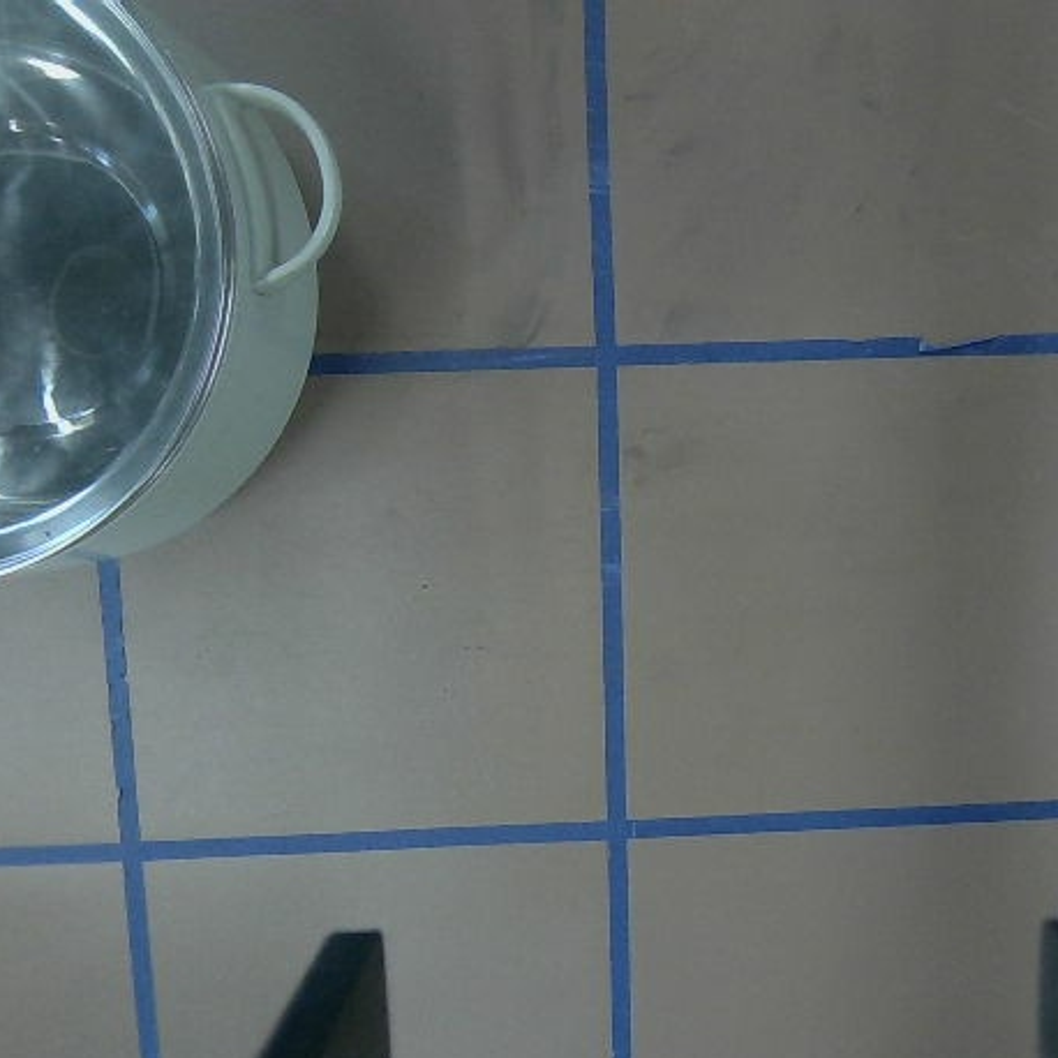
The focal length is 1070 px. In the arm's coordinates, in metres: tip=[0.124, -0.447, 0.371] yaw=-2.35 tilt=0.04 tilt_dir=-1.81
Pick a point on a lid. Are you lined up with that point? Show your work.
Lid: pixel (51, 197)
Spot straight below the gripper: (624, 617)
Error right in the image ≈ -0.243 m
Error up in the image ≈ 0.192 m
Image right, in the arm's axes = (cos(yaw), sin(yaw)) = (cos(-2.35), sin(-2.35)) = (-0.703, -0.711)
Image up, in the arm's axes = (-sin(yaw), cos(yaw)) = (0.711, -0.703)
Move = error right × image right + error up × image up = -0.243 × (-0.703, -0.711) + 0.192 × (0.711, -0.703) = (0.307, 0.038) m
Target = tip + move = (0.124, -0.447) + (0.307, 0.038) = (0.431, -0.409) m
Distance to move = √(0.307² + 0.038²) = 0.309 m
Lined up (within 0.02 m)? 0.309 ≥ 0.02, so no
